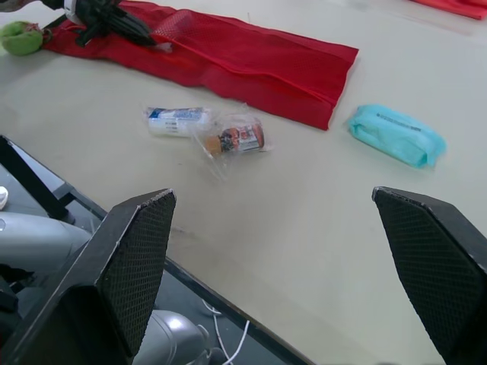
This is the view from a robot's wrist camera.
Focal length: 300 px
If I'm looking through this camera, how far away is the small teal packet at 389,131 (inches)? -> That's 12.3 in.
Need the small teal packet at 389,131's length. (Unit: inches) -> Estimated 3.7 in.
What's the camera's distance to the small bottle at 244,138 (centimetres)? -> It's about 31.7 cm away.
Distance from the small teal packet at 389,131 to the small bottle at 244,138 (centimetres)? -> About 15.4 cm.
